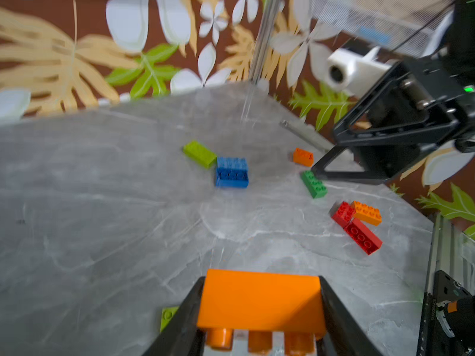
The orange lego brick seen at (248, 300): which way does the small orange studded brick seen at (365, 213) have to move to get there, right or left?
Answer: Left
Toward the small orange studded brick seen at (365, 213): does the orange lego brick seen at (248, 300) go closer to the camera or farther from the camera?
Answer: Farther
